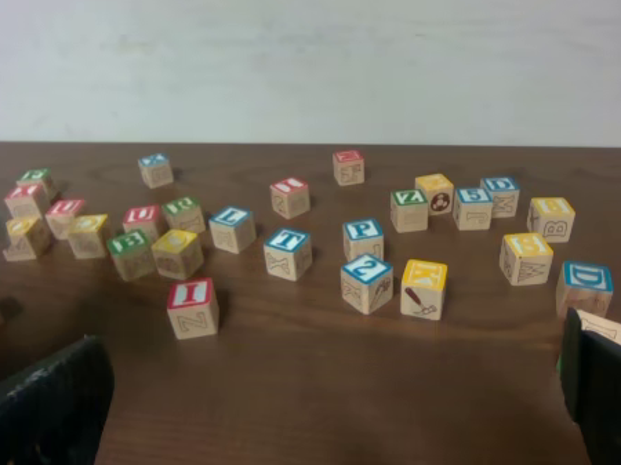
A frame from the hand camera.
How much is the width of the cube at [367, 273]?

1.5 in

Please tell me the depth of the cube at [367, 273] as seen from the camera.

13.2 in

